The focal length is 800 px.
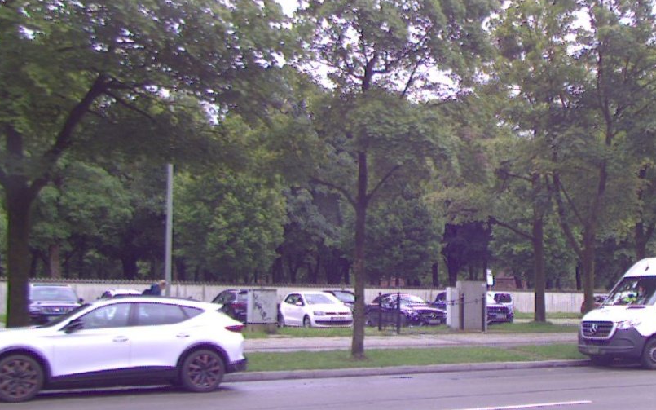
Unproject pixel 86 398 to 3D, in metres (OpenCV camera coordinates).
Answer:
(-3.36, 2.65, 11.68)

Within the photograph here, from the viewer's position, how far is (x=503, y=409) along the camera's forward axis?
9.69 metres

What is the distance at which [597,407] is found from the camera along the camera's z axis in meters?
9.82

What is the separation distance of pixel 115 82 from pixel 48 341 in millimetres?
5585

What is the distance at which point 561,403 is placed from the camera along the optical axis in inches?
402

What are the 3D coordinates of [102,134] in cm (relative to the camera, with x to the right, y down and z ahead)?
(-422, -125, 1618)

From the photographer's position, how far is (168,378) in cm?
1452

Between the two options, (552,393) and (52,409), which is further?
(552,393)

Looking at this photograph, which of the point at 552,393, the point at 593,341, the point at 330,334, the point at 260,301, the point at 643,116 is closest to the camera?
the point at 552,393

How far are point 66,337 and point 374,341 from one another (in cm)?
868

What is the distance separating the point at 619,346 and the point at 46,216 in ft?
155

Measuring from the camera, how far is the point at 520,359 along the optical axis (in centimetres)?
1795

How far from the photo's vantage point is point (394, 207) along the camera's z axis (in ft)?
165

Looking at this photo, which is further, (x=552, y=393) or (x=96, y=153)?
(x=96, y=153)

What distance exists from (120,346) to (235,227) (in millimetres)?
33270

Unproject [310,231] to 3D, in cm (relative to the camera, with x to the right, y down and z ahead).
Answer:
(-138, 227, 7261)

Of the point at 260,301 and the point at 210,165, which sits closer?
the point at 210,165

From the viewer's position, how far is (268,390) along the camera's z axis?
12.5 meters

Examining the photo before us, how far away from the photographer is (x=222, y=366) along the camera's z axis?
1342 centimetres

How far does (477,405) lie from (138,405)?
175 inches

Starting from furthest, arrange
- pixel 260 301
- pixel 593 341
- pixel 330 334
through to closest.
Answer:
1. pixel 260 301
2. pixel 330 334
3. pixel 593 341

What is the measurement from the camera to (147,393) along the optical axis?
40.0 ft

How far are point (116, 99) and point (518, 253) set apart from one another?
148 ft
